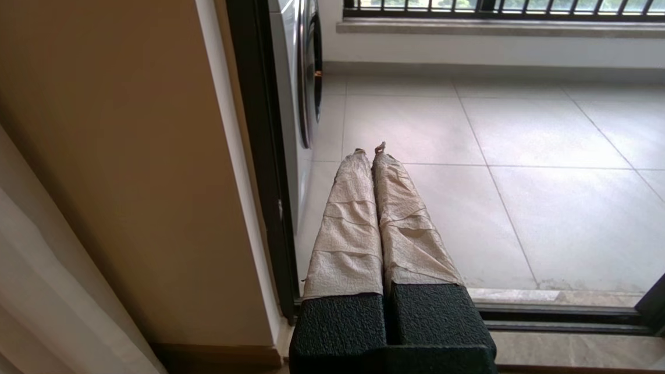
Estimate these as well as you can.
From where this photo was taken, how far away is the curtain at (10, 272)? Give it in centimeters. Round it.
It's roughly 55 centimeters from the lens.
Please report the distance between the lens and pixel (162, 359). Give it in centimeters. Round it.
About 98 centimeters.
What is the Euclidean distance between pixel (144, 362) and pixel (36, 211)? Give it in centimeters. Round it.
Around 45 centimeters, point to point.
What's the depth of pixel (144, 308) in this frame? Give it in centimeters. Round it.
Around 85 centimeters.
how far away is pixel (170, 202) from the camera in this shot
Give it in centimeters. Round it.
Somewhere near 62 centimeters.
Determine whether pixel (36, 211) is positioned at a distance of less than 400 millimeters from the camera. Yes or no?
No
